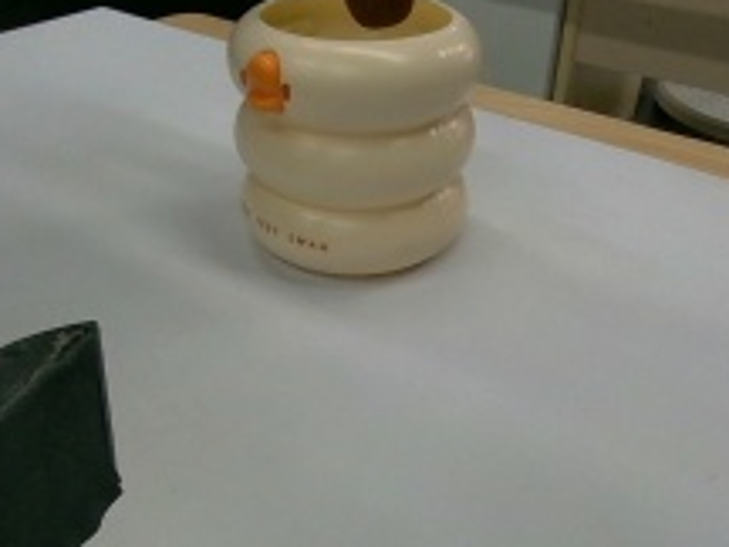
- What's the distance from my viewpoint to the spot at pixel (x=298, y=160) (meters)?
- 0.28 meters.
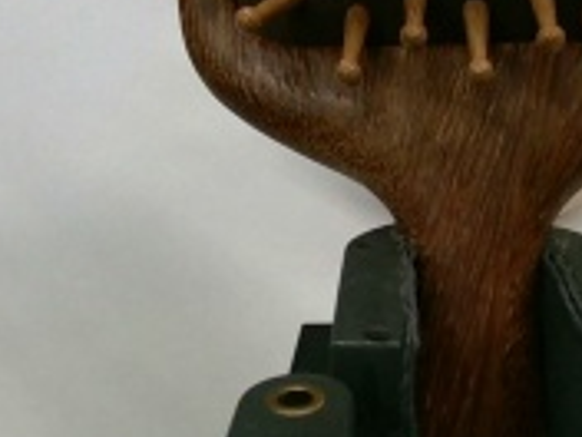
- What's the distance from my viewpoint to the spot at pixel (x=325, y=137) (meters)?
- 0.09 meters.
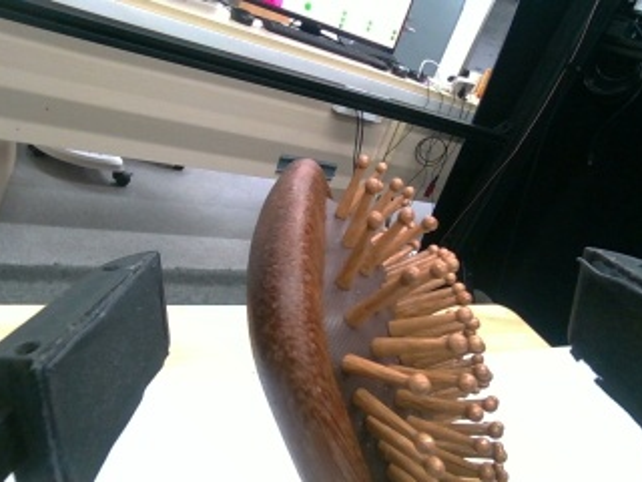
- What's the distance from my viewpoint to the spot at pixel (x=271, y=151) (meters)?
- 1.38 meters.
